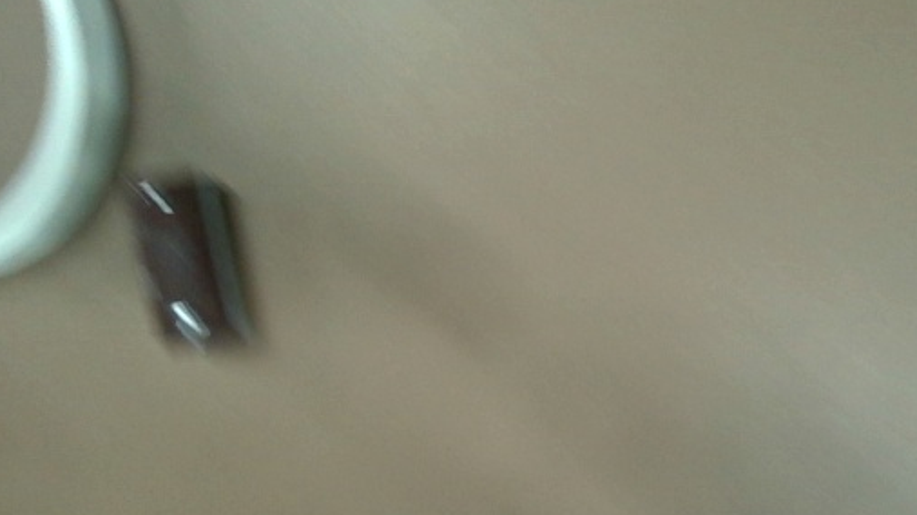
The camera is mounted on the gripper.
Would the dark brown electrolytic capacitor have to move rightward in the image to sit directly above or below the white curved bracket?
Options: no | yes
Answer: no
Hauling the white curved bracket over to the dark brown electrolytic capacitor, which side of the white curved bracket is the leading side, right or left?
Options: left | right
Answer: right
